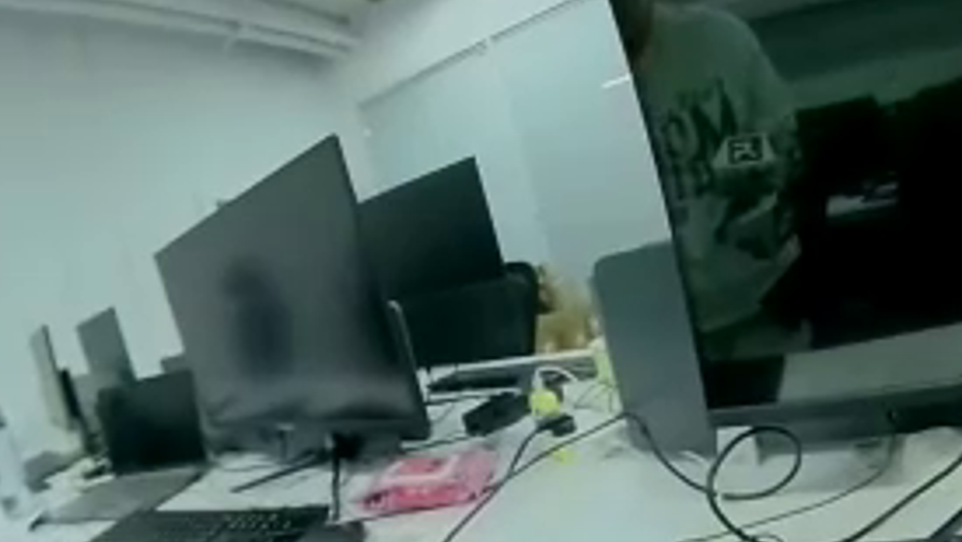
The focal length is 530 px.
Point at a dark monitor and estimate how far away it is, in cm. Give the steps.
Pixel: (274, 288)
Edges: (243, 198), (321, 431)
Span in pixels = sqrt((321 - 243)^2 + (431 - 198)^2) = 246 px
True span ≈ 34.8 cm
Distance from the camera = focal length * true span / span in pixels = 530 * 34.8 / 246 = 75.0 cm
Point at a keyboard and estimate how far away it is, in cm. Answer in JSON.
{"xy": [180, 536], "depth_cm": 65.8}
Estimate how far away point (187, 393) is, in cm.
106.6
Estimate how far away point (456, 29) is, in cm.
316.0
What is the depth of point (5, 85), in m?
2.12
